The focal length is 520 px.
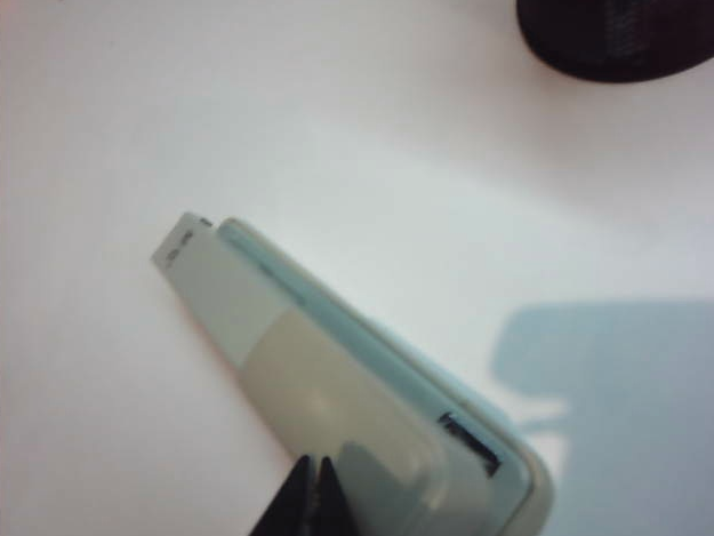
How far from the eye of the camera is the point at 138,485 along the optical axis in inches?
7.98

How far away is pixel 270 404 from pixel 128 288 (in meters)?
0.138

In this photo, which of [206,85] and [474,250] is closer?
[474,250]

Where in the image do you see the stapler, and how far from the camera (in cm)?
(336, 385), 12.1 cm

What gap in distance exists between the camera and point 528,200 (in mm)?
171

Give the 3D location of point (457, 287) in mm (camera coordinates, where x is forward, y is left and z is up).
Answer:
(172, -33, -6)

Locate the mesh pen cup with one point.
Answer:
[620, 34]

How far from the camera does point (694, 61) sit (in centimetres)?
16.0

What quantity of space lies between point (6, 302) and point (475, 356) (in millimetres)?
248

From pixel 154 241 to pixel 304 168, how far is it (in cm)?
8.1

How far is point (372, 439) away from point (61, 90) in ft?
1.017

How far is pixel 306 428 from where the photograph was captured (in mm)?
121

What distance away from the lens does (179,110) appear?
26.2 cm

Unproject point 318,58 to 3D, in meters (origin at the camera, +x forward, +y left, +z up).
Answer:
(0.232, 0.017, 0.093)

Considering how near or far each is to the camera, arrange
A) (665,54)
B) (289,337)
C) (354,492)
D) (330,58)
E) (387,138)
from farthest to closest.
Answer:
(330,58) > (387,138) > (665,54) > (289,337) > (354,492)

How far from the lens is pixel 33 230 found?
0.933ft

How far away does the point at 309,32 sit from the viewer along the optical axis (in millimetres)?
240

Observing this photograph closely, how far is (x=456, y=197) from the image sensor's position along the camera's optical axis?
0.182 m

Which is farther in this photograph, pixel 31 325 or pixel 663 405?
pixel 31 325
